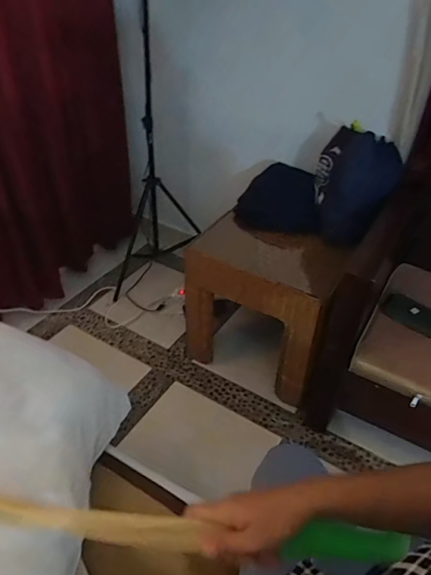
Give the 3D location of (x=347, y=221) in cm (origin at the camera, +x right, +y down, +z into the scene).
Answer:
(40.4, -20.3, 137.7)

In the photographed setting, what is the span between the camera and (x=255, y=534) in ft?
1.495

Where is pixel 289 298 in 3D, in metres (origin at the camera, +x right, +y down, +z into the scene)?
(0.207, 0.030, 1.246)

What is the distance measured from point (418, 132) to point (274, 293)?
1.847ft

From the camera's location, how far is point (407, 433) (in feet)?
3.912

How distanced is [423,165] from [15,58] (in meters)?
1.355

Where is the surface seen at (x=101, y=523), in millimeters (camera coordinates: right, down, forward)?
(-113, 234, 447)

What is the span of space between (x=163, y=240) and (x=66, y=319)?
0.633 metres

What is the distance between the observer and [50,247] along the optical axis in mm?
1824

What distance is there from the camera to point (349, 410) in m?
1.263

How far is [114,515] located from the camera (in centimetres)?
45.4

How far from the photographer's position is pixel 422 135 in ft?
3.909

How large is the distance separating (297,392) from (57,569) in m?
1.090

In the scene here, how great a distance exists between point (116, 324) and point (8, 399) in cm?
120.1

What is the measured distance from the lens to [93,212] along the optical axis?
6.447 ft

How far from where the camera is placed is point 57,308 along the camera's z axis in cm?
184.5

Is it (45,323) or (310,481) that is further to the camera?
(45,323)

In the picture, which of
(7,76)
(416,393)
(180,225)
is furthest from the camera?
(180,225)

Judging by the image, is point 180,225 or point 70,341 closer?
point 70,341

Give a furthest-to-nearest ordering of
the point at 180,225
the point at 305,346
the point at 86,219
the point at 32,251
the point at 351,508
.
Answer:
1. the point at 180,225
2. the point at 86,219
3. the point at 32,251
4. the point at 305,346
5. the point at 351,508

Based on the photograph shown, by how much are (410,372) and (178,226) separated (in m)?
1.337

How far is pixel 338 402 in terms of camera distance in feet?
4.167

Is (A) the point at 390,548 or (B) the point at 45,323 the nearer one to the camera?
(A) the point at 390,548
